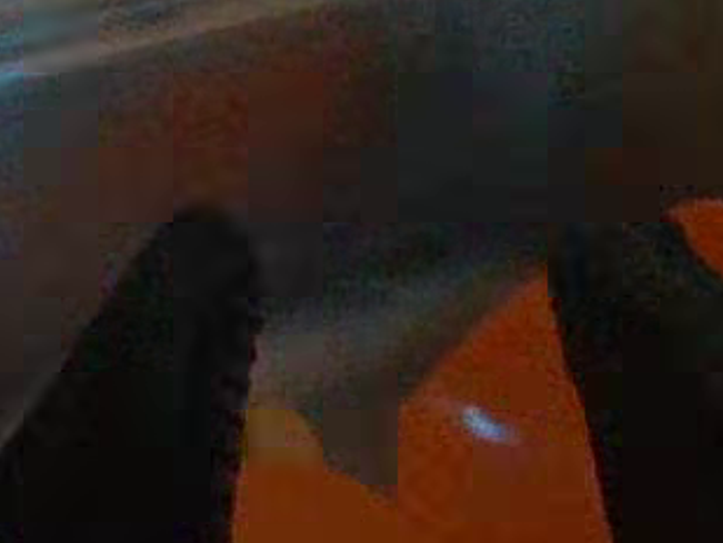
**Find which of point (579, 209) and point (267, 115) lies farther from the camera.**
point (579, 209)

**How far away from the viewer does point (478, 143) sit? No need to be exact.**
around 424 mm

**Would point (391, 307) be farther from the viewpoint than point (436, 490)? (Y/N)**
Y

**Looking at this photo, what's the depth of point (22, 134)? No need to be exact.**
around 326 mm

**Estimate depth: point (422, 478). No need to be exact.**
around 360 mm

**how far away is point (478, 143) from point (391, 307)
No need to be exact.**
around 84 mm

